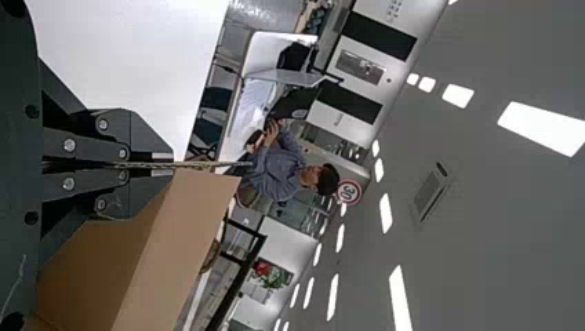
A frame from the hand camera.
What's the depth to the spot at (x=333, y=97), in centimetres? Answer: 1077.6 centimetres
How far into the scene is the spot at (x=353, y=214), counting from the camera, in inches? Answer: 335.4 inches
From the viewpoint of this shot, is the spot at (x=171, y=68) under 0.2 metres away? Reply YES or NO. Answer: NO
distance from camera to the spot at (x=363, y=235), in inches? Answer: 256.7 inches
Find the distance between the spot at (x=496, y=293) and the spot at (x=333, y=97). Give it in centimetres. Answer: 916.8 centimetres
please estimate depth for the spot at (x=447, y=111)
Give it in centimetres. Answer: 504.0 centimetres
